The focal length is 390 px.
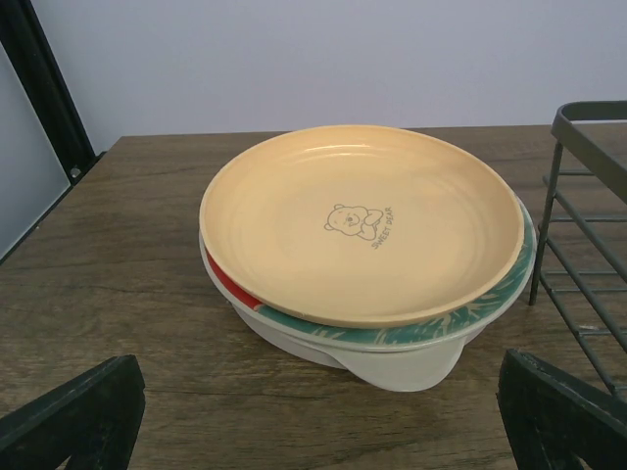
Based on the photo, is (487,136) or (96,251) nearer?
(96,251)

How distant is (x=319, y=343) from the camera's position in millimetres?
182

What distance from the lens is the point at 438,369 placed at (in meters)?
0.176

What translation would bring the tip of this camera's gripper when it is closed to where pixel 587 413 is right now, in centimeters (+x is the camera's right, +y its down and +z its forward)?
(4.5, -0.5, -3.1)

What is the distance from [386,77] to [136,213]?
30.2 centimetres

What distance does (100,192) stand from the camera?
0.369m

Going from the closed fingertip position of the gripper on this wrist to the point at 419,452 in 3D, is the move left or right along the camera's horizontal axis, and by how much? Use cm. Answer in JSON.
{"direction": "right", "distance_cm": 4.7}

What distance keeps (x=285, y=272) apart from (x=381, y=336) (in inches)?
2.95

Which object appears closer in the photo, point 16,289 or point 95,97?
point 16,289

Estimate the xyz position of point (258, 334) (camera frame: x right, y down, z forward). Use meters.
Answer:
(-0.033, 0.054, 0.216)

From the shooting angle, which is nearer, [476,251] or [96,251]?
[476,251]

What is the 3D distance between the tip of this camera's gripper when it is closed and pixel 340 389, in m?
0.116

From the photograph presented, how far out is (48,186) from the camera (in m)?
0.438

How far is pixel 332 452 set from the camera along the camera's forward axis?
0.580 ft

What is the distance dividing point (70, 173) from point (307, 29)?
333 mm

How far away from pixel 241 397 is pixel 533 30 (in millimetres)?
453

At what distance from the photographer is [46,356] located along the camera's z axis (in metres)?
0.222

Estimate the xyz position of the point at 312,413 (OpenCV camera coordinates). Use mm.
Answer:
(-3, 88, 192)

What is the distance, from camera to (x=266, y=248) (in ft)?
0.802

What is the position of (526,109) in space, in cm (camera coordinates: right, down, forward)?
(25.1, -15.5, 45.6)

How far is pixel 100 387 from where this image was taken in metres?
0.078

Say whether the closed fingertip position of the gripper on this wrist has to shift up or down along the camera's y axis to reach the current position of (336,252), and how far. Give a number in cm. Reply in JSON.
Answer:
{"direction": "up", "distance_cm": 2.6}

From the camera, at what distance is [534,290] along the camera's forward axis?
241 mm

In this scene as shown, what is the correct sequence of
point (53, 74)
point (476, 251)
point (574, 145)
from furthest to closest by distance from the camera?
point (53, 74) > point (476, 251) > point (574, 145)

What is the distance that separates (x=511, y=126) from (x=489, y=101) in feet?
0.151

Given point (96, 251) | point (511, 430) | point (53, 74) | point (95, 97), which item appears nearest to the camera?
point (511, 430)

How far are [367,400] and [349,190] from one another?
15.2 centimetres
